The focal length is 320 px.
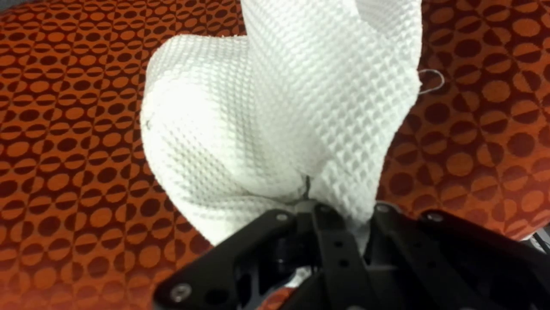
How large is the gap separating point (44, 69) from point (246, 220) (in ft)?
0.81

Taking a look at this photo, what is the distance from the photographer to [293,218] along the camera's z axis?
12.0cm

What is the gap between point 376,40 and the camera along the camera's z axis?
13.1 cm

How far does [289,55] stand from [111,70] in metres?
0.20

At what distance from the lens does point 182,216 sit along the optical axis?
0.20 metres

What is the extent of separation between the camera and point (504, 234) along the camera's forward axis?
0.17 metres

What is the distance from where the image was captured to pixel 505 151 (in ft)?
0.54

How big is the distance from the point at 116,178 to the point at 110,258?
0.06 m

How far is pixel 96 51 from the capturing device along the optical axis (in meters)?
0.28

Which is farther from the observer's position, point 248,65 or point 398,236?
point 248,65

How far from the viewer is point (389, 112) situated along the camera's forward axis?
0.422 ft

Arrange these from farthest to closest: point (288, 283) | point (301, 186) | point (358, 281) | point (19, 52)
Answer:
point (19, 52) → point (301, 186) → point (288, 283) → point (358, 281)

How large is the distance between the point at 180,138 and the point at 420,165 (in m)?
0.13

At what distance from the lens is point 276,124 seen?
0.14 meters

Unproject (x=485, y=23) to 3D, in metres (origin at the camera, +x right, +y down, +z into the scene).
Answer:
(0.125, -0.079, 0.188)

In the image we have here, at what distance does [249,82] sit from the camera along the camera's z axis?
0.16 meters

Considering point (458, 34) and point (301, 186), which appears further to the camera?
point (458, 34)

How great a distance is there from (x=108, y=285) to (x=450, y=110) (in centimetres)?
22.4

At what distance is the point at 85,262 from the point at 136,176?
2.39 inches

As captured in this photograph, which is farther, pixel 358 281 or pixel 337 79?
pixel 337 79

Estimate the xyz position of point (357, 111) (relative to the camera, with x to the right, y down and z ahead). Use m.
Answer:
(0.033, -0.018, 0.129)

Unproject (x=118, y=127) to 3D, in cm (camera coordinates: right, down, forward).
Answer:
(-12.1, -2.2, 24.3)

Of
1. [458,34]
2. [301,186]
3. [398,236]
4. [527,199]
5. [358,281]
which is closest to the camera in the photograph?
[358,281]
